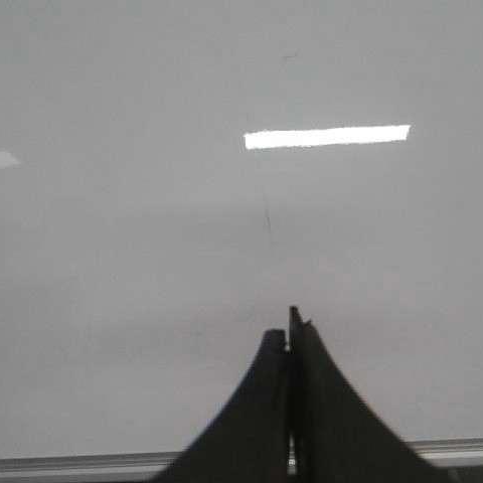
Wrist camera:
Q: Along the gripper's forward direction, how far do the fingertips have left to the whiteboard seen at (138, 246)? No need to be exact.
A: 18 cm along the approach axis.
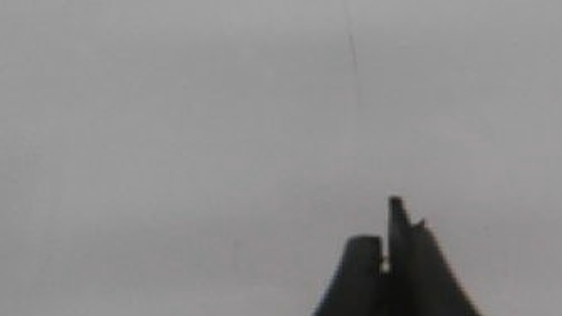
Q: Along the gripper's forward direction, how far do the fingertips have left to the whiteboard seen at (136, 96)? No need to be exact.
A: 18 cm along the approach axis.
